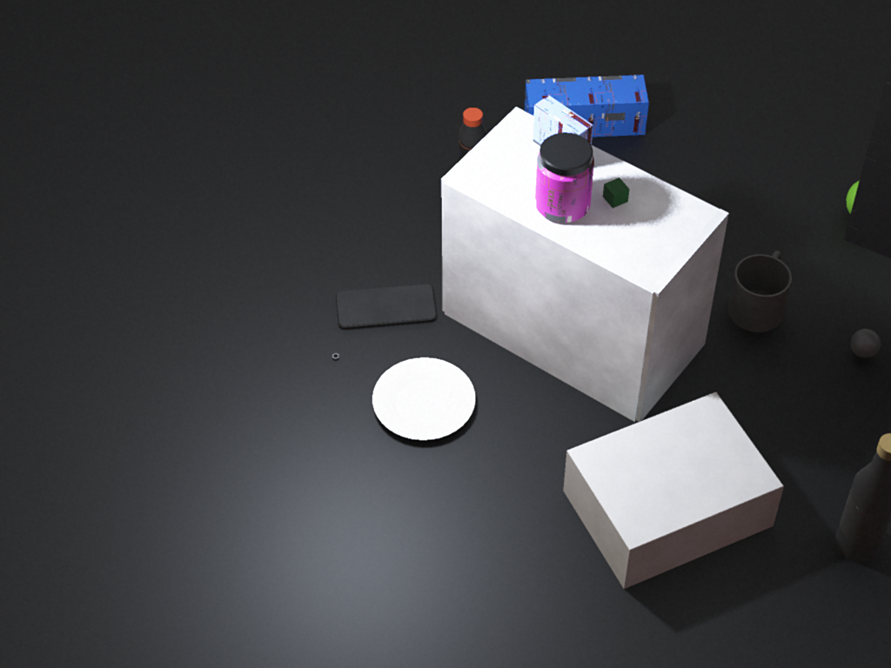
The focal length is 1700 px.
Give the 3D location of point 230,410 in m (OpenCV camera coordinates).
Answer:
(-0.308, 0.109, 2.433)

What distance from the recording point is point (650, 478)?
7.345 ft

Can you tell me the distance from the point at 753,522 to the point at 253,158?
102.2cm

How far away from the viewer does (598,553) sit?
2.279 metres

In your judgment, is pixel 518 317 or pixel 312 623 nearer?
pixel 312 623

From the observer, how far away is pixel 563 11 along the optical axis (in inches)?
117.44

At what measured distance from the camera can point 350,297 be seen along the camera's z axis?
2.557m

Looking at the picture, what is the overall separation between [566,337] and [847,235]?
0.456m

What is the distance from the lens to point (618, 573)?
2.244m

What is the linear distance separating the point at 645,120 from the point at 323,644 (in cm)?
105.5

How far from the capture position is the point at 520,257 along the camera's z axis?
91.71 inches

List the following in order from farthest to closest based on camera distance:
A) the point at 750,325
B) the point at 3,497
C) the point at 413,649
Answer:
the point at 750,325 > the point at 3,497 > the point at 413,649

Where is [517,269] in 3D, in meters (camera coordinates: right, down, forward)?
(0.099, -0.090, 2.353)

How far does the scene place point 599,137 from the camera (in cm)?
278.3

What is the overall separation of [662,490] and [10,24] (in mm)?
1480

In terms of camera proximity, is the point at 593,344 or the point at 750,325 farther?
the point at 750,325

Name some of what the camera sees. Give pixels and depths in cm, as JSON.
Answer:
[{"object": "block", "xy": [616, 192], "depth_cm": 228.0}, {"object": "box", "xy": [671, 489], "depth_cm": 222.8}]

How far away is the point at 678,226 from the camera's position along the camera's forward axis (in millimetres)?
2275
